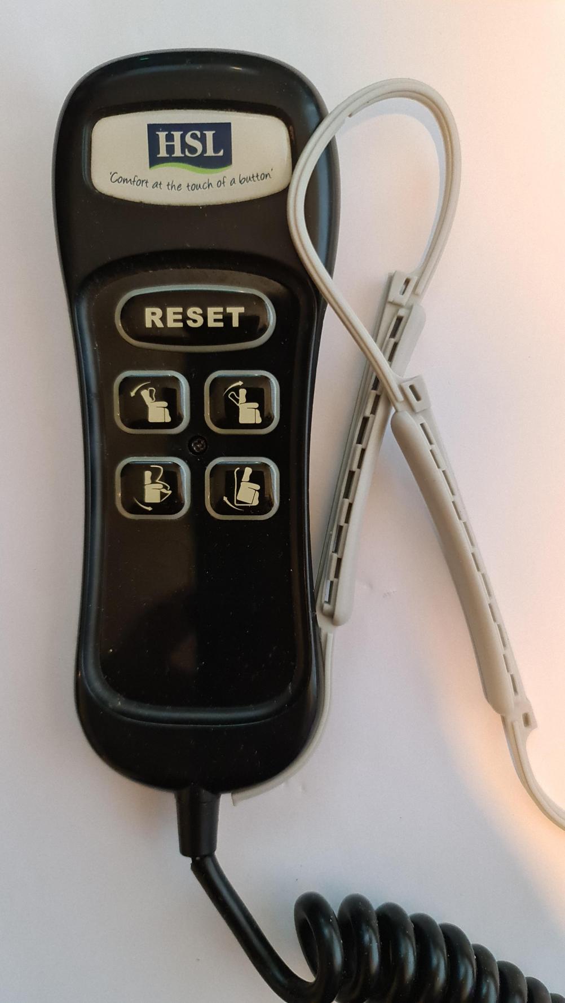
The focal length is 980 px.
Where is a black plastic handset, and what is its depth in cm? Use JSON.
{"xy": [195, 411], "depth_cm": 21.0}
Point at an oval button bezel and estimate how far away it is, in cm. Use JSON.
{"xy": [199, 288], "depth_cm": 20.8}
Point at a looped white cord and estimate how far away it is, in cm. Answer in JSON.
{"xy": [437, 233], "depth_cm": 21.3}
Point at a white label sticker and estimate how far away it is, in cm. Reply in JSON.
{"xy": [189, 157], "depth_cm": 20.5}
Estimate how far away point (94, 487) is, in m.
0.214
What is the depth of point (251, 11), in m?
0.221
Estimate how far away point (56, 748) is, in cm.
22.5
